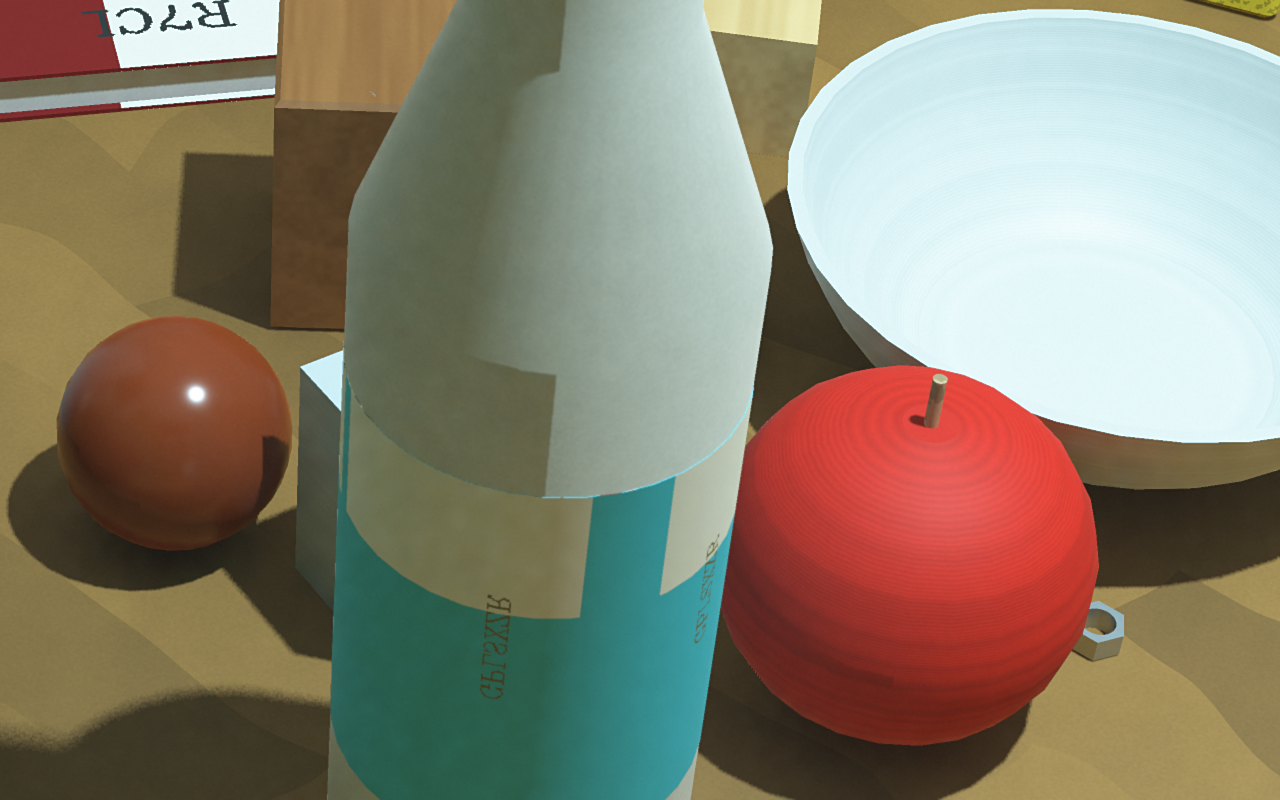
Q1. Find the distance between point (169, 335) and the camera. (Unit: mm) Leave out the unit.
A1. 567

Q2. The ball at (174, 433) or the bowl at (1064, 229), farther from camera?
A2. bowl

Q3. Pick the farther one: point (887, 119) or point (881, 613).
A3. point (887, 119)

Q4. How far off is point (371, 280) from whoever took this picture (mm)? Leave out the unit.
A4. 433

